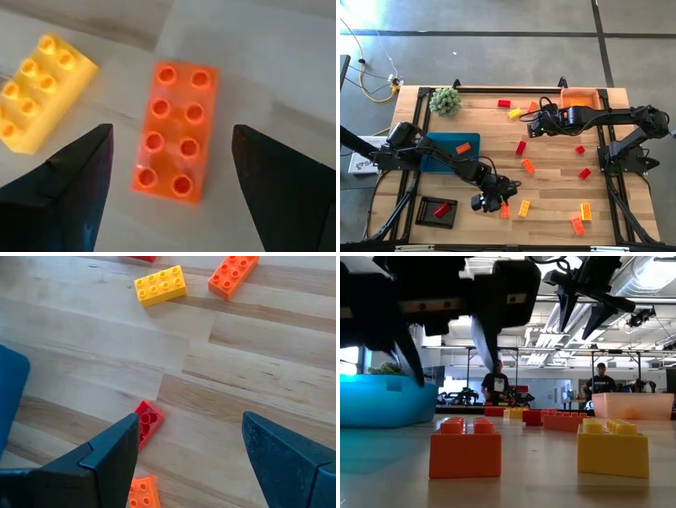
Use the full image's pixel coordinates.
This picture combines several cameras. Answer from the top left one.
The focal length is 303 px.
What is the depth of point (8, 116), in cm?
16.5
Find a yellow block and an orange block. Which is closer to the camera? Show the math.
Yellow block: at (38, 92), depth ≈ 16.5 cm
Orange block: at (176, 130), depth ≈ 13.9 cm
Compare the depths: 13.9 < 16.5
Answer: orange block
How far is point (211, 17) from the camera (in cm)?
17.1
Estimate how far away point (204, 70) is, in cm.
14.1
